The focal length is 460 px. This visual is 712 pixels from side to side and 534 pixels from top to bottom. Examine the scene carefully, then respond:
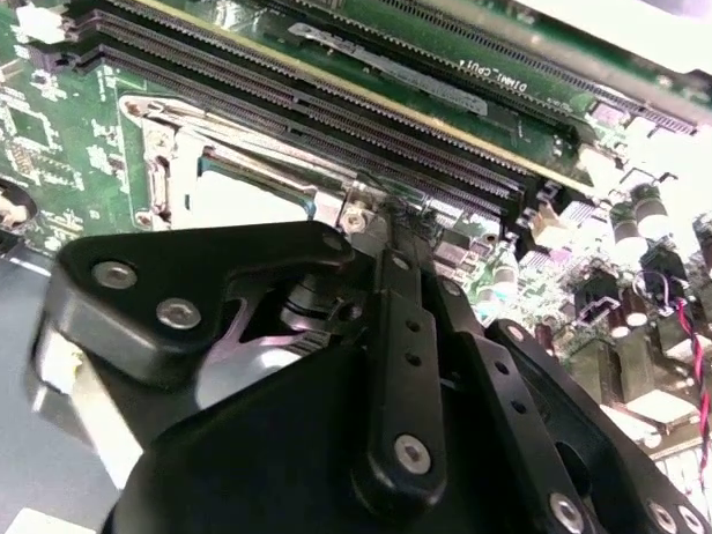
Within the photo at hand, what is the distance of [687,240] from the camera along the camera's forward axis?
0.135 m

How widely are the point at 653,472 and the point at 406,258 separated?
0.233 ft

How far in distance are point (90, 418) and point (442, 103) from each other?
88 millimetres

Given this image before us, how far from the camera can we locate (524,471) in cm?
6.8

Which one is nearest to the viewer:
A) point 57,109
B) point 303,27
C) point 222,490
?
point 222,490

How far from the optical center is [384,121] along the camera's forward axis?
0.424 feet

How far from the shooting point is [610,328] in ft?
0.505

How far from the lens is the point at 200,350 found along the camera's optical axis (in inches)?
2.80

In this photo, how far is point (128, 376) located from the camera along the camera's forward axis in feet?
0.233

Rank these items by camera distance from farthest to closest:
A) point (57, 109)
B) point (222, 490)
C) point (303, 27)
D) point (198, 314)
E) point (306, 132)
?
point (57, 109), point (306, 132), point (303, 27), point (198, 314), point (222, 490)

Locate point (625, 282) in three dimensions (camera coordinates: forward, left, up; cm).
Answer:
(15.1, -8.9, -0.5)

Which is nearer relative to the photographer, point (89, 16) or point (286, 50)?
point (286, 50)

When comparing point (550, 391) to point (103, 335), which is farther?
point (550, 391)

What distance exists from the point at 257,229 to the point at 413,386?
0.167 ft

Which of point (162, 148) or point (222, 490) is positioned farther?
point (162, 148)

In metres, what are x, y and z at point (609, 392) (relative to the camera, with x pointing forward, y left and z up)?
(0.160, -0.089, -0.044)

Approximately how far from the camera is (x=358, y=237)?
0.134 m

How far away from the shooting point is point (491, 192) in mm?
138

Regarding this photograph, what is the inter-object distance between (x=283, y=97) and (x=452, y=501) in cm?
11.0

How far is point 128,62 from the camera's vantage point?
13.5cm

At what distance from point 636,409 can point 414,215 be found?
0.100 meters

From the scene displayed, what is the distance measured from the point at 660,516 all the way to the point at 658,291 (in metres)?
0.077

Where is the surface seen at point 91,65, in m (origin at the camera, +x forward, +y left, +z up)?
(0.130, 0.076, 0.058)
